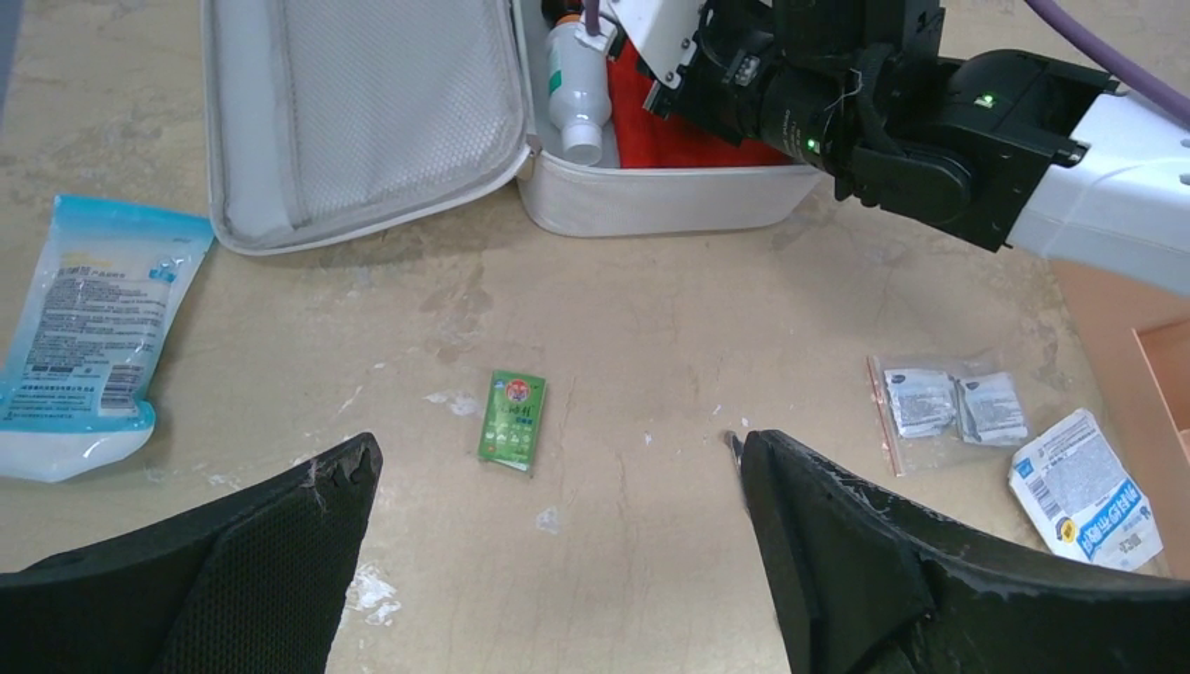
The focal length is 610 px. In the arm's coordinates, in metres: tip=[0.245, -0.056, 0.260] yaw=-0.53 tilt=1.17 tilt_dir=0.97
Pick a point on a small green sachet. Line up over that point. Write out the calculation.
Small green sachet: pixel (512, 419)
Going straight down, the gripper lands at: (522, 510)
Error right in the picture ≈ -0.009 m
Error up in the picture ≈ 0.054 m
Picture right, in the arm's axes = (cos(yaw), sin(yaw)) = (cos(-0.53), sin(-0.53)) = (0.863, -0.506)
Picture up, in the arm's axes = (-sin(yaw), cos(yaw)) = (0.506, 0.863)
Move = error right × picture right + error up × picture up = -0.009 × (0.863, -0.506) + 0.054 × (0.506, 0.863) = (0.020, 0.051) m
Target = tip + move = (0.245, -0.056) + (0.020, 0.051) = (0.265, -0.005) m
Distance to move = √(0.020² + 0.051²) = 0.055 m
Lined up already (within 0.02 m)? 0.055 ≥ 0.02, so no
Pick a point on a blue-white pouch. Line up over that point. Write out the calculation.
Blue-white pouch: pixel (91, 330)
Going straight down, the gripper lands at: (522, 510)
Error right in the picture ≈ -0.259 m
Error up in the picture ≈ 0.096 m
Picture right, in the arm's axes = (cos(yaw), sin(yaw)) = (cos(-0.53), sin(-0.53)) = (0.863, -0.506)
Picture up, in the arm's axes = (-sin(yaw), cos(yaw)) = (0.506, 0.863)
Move = error right × picture right + error up × picture up = -0.259 × (0.863, -0.506) + 0.096 × (0.506, 0.863) = (-0.175, 0.214) m
Target = tip + move = (0.245, -0.056) + (-0.175, 0.214) = (0.070, 0.158) m
Distance to move = √((-0.175)² + 0.214²) = 0.276 m
Lined up already (within 0.02 m)? 0.276 ≥ 0.02, so no
